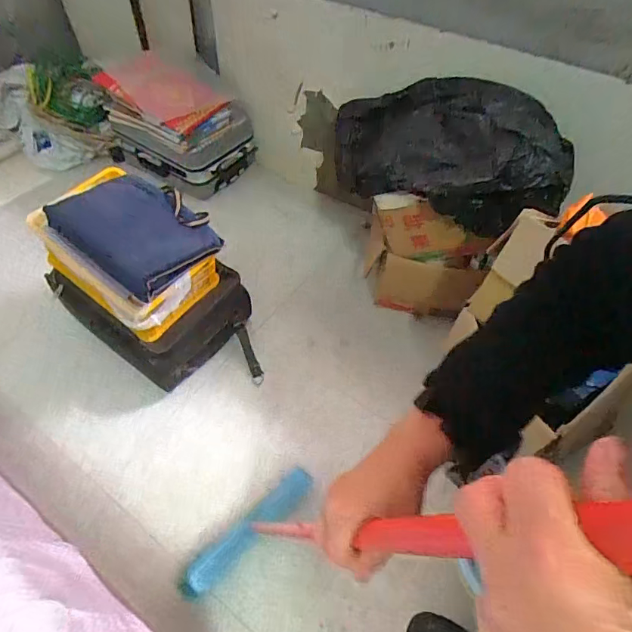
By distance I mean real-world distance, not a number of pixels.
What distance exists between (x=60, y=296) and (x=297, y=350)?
71.4cm

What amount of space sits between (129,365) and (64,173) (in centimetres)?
106.9

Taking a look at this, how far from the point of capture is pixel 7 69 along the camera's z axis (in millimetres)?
1768

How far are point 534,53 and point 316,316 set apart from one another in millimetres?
1053

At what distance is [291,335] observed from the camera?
4.663ft

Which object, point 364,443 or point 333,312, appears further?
point 333,312

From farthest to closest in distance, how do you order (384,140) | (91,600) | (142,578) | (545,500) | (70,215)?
1. (384,140)
2. (70,215)
3. (142,578)
4. (91,600)
5. (545,500)

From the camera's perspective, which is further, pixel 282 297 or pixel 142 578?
pixel 282 297

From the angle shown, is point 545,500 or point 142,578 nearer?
point 545,500

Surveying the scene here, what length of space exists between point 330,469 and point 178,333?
1.890ft

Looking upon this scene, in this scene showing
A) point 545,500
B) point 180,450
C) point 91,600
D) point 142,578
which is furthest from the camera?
point 180,450

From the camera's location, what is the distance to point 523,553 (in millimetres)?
152

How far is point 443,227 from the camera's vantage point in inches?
48.15

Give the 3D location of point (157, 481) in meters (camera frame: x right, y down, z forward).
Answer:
(-0.418, 0.436, 1.184)

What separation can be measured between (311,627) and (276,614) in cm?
8.0

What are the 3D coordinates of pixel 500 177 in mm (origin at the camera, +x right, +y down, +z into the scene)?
(445, -334, 1078)

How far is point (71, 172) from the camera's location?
1.867 meters

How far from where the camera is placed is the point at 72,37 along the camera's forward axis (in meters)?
1.819

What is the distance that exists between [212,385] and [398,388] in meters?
0.556

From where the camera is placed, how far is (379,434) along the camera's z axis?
128.2 centimetres

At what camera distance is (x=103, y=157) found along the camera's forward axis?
1.867m

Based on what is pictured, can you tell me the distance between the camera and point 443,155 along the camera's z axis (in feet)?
3.604

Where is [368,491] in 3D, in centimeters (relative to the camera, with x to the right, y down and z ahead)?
(4.2, 14.2, 36.2)
